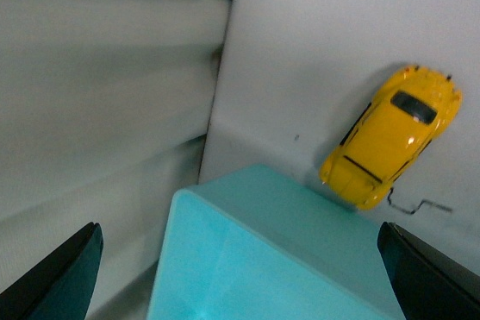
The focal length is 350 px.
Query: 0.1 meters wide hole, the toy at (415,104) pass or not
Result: Yes
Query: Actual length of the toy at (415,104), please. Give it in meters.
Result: The actual length of the toy at (415,104) is close to 0.100 meters.
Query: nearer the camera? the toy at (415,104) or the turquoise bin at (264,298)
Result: Between the toy at (415,104) and the turquoise bin at (264,298), the one more in the foreground is the toy.
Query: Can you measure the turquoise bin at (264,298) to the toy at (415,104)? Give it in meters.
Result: Straight-line distance, the turquoise bin at (264,298) to the toy at (415,104): 0.232 meters.
